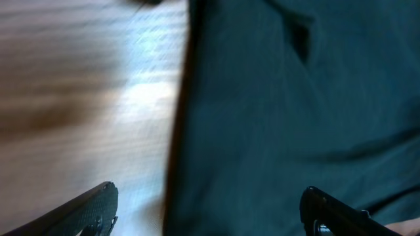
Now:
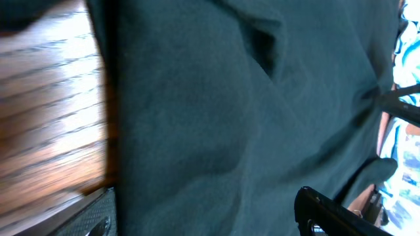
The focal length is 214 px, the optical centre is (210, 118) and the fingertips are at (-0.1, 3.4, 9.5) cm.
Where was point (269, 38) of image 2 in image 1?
[305, 30]
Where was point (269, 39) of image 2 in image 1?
[305, 31]
